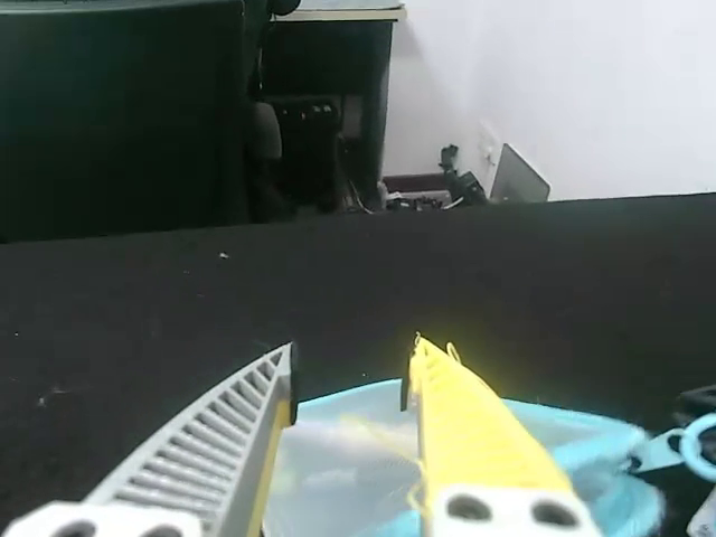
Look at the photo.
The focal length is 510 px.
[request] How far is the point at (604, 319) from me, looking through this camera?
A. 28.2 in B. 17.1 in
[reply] B. 17.1 in
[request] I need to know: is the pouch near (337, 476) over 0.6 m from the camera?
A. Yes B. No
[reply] B. No
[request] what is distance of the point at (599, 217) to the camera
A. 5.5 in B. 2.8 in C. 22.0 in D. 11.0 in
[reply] C. 22.0 in
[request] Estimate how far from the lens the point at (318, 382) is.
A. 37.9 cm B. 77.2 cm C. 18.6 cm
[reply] A. 37.9 cm
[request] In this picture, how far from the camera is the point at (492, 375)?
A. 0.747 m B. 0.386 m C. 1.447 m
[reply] B. 0.386 m
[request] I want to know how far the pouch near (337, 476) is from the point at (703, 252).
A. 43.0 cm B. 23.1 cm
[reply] A. 43.0 cm
